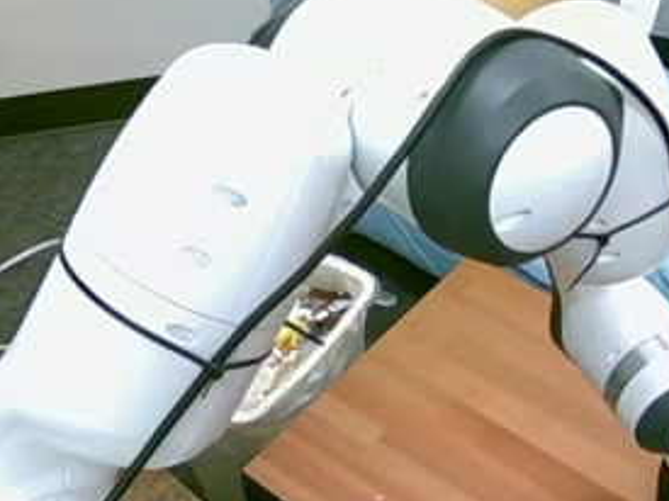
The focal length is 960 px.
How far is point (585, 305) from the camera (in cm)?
79.4
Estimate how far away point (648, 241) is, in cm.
56.5
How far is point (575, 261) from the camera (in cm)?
59.0
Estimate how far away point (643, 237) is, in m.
0.561
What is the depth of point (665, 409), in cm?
72.9
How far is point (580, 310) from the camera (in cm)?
79.6
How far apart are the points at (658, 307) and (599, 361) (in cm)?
6.6
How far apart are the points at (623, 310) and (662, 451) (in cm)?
11.7
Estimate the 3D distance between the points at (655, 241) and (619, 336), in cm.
21.4
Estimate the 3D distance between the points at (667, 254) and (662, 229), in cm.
2.6
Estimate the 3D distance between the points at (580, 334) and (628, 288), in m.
0.056
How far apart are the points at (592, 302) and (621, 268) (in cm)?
21.4
